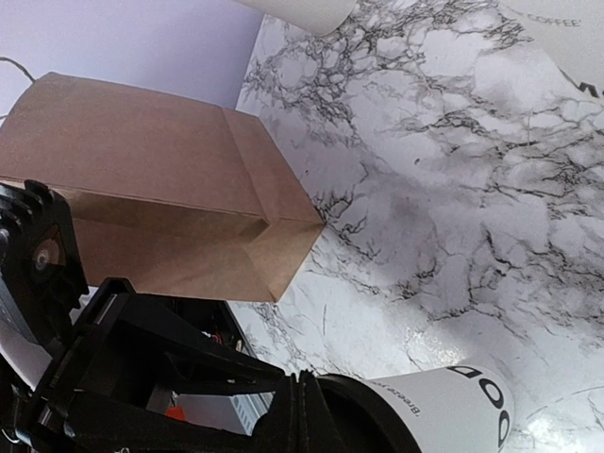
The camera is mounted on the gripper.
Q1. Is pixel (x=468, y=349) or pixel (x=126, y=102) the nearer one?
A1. Pixel (x=468, y=349)

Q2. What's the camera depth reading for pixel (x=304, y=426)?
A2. Approx. 6.6 cm

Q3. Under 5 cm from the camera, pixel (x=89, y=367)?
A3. No

